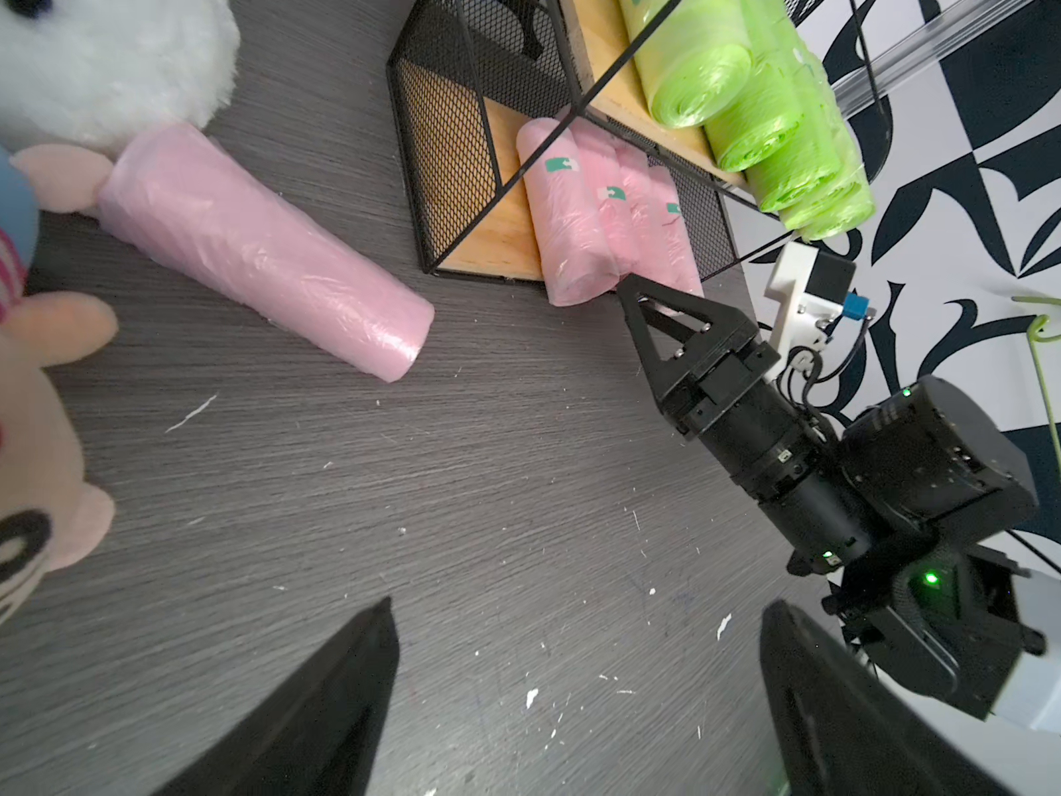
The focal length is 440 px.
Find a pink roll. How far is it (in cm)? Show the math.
Pixel: (185, 205)
Edge pixels: (240, 302), (297, 209)
Apparent size = sqrt((297 - 240)^2 + (302 - 209)^2) = 109 px
True size ≈ 4.9 cm
Distance from the camera = focal length * true size / apparent size = 440 * 4.9 / 109 = 19.8 cm
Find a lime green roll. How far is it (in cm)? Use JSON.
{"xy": [693, 62], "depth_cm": 20.5}
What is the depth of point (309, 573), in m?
0.219
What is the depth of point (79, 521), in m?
0.156
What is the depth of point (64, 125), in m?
0.160
